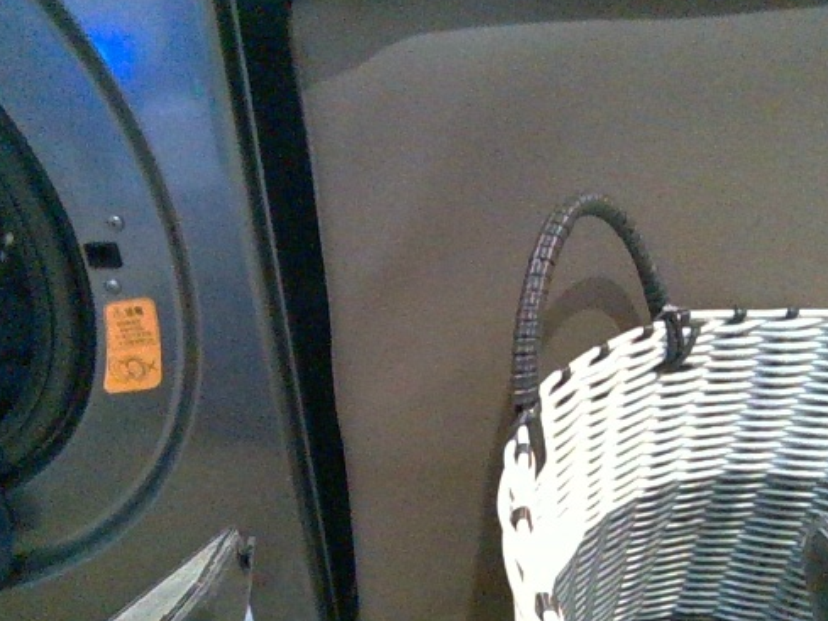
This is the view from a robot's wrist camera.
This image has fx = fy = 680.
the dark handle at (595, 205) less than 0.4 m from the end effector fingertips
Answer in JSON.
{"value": true}
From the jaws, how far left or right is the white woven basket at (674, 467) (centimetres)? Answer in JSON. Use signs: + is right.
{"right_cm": 10.8}
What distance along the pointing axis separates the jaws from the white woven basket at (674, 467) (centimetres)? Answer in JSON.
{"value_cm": 21.2}
